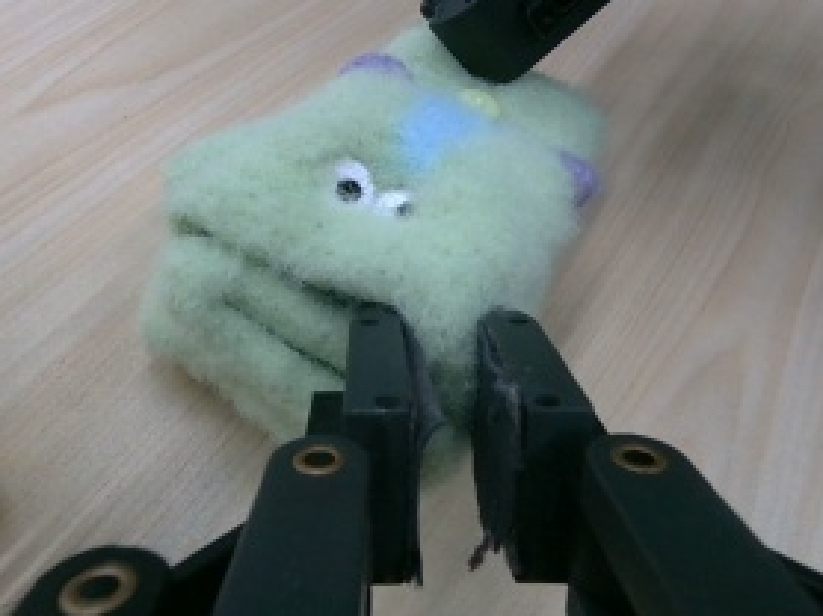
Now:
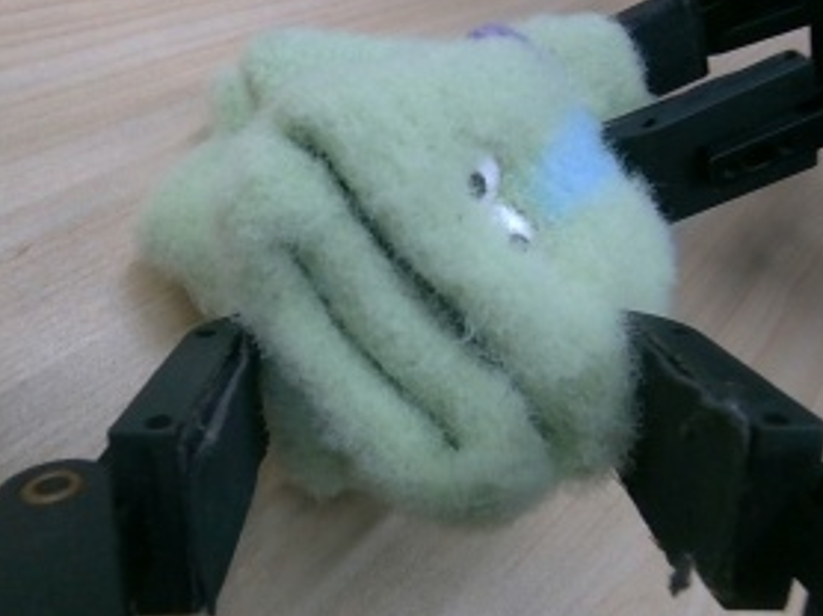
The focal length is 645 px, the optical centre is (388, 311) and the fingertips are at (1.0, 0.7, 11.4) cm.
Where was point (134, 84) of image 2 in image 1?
[115, 207]
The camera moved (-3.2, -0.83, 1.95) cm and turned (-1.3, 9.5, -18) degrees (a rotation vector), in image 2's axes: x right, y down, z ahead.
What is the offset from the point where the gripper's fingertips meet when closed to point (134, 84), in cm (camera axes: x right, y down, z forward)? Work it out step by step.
In image 1: (115, 207)
Lens distortion: small
Without the rotation = (115, 207) rotated by (1.3, -9.5, 18) degrees = (32, 78)
Parallax in x = 32 - 134 = -102 px
Pixels from centre = 32 - 388 = -356 px
Depth = (focal length * move right - pixels from centre * move ahead) / parallax = (645 * (-3.2) - (-356) * 1.95) / (-102) = (-2064 - (-694.2)) / (-102) = -1369.8 / (-102) = 13.4 cm
Right of the camera = (x - centre x) * depth / focal length = (134 - 388) * 13.4 / 645 = -5.3 cm
Down from the camera = (y - centre y) * depth / focal length = (84 - 311) * 13.4 / 645 = -4.7 cm
From the fingertips = (right, down, depth) - fingertips = (-5.3, -4.7, 13.4) - (1.0, 0.7, 11.4) = (-6.3, -5.4, 2.0) cm
Is that point where the fingertips would close? no
